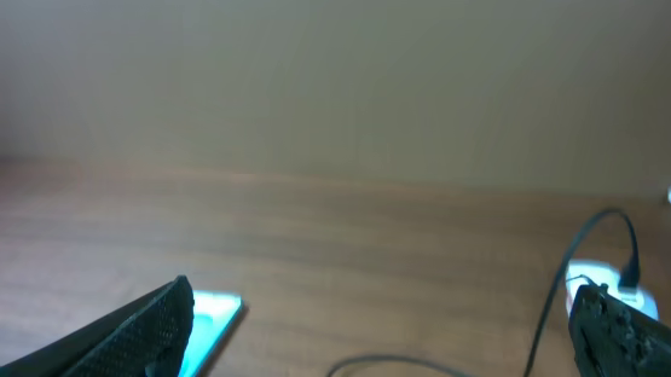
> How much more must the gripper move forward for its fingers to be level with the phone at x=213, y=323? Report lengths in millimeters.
218 millimeters ahead.
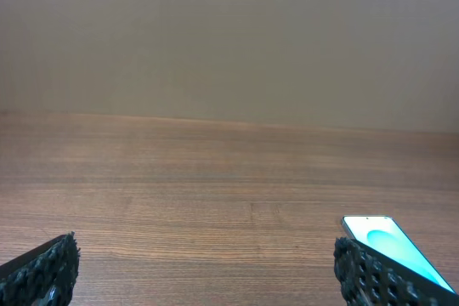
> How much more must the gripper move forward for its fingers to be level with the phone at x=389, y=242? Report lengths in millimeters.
179 millimeters ahead.
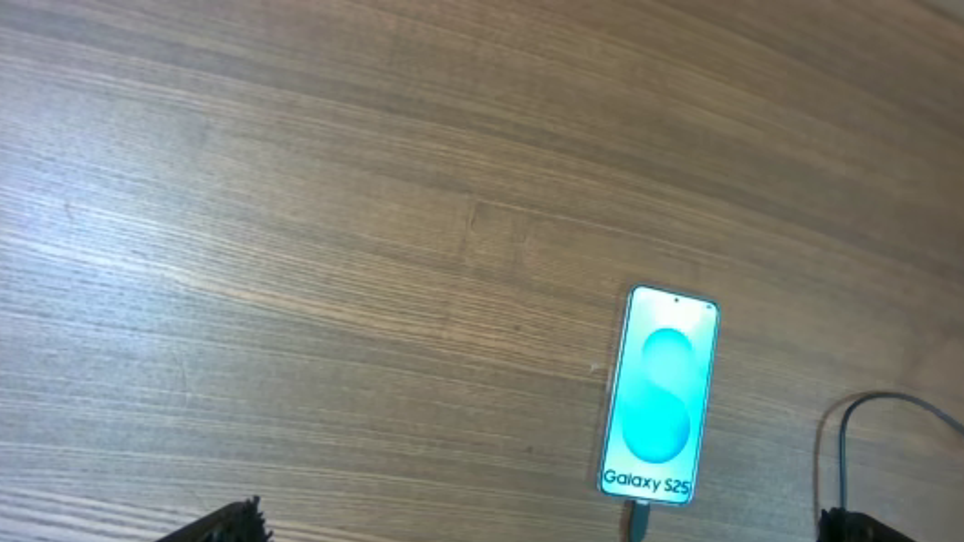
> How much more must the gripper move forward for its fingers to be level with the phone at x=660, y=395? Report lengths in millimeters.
281 millimeters ahead.
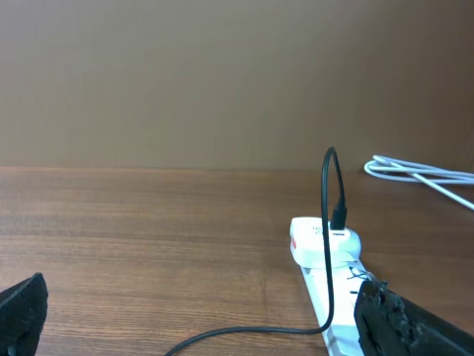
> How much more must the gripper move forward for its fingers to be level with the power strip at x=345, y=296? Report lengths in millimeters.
165 millimeters ahead.
